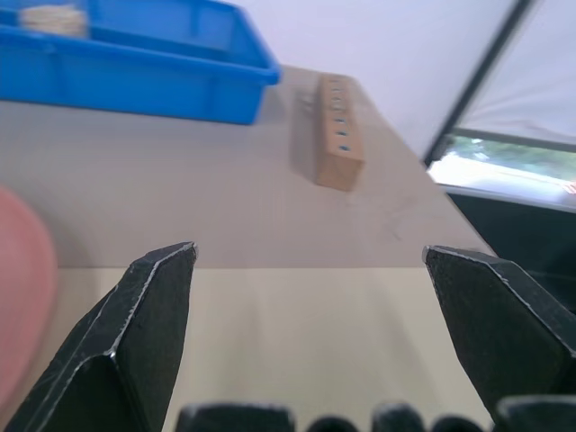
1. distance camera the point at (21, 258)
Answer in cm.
Approximately 16.5 cm
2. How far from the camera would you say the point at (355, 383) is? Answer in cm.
Approximately 17.2 cm
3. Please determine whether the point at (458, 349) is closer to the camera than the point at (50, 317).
Yep
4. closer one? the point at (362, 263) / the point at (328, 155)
The point at (362, 263)
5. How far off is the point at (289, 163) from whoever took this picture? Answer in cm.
Approximately 33.3 cm
